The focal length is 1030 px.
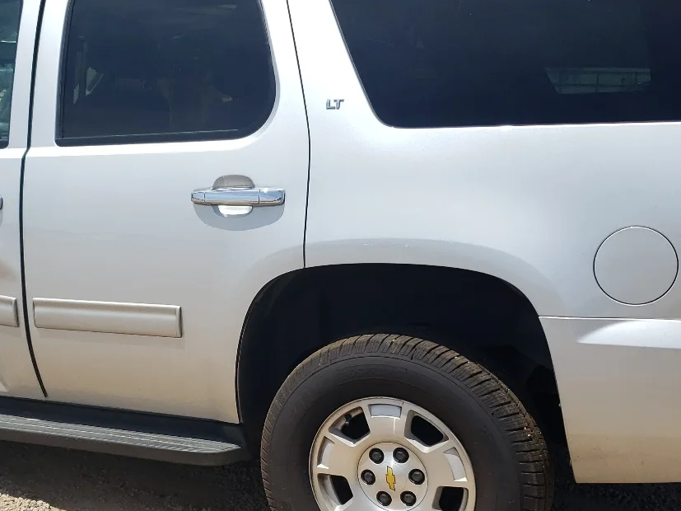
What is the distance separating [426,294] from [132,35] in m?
1.35

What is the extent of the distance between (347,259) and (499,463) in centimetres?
74

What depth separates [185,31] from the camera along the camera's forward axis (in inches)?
137

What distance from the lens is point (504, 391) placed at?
303cm

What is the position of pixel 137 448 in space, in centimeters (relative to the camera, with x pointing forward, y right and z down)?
(346, -69, 66)

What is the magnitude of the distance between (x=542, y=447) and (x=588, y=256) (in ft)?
1.88

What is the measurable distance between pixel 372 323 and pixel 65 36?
1483 mm

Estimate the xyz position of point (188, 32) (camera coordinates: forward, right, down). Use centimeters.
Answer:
(346, -51, -75)

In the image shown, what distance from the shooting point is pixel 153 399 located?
139 inches

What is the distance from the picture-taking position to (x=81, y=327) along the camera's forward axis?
3.51 m

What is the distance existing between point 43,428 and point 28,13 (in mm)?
1498

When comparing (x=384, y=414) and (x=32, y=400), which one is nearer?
(x=384, y=414)

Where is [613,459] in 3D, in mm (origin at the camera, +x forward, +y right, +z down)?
(3018, 775, 585)

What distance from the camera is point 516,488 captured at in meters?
3.01

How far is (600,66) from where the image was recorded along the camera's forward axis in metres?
2.96

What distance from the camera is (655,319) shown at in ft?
9.34

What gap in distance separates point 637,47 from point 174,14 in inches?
59.3

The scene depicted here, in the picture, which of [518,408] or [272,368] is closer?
[518,408]

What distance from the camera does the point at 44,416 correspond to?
3.72 m

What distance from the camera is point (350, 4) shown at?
127 inches
